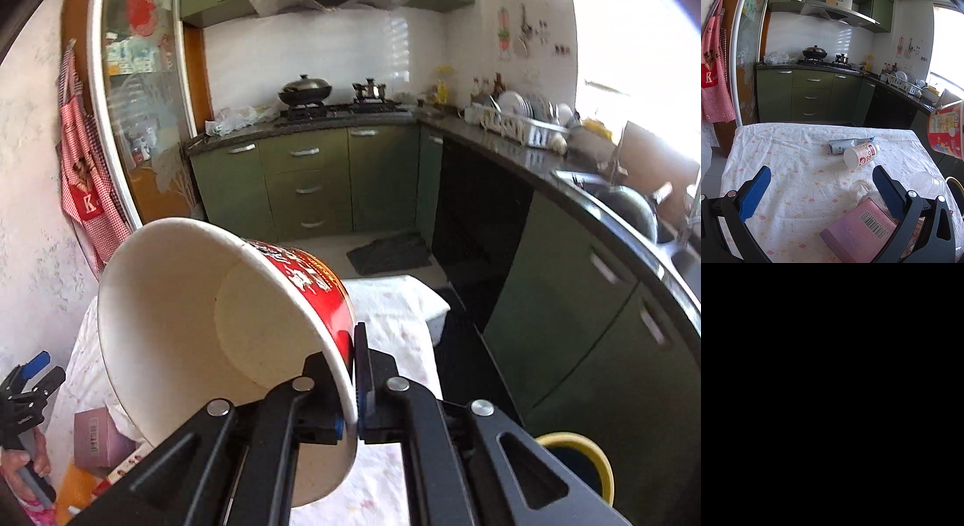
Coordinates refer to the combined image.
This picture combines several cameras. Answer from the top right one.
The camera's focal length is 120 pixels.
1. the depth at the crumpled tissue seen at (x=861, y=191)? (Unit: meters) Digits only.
0.192
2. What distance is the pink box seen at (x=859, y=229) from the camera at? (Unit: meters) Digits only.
0.113
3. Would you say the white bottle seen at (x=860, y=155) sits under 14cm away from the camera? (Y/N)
N.
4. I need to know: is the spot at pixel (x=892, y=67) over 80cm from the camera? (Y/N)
Y.
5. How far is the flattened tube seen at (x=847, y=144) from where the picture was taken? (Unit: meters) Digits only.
0.303
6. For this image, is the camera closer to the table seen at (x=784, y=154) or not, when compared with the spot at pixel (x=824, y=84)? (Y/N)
Y.
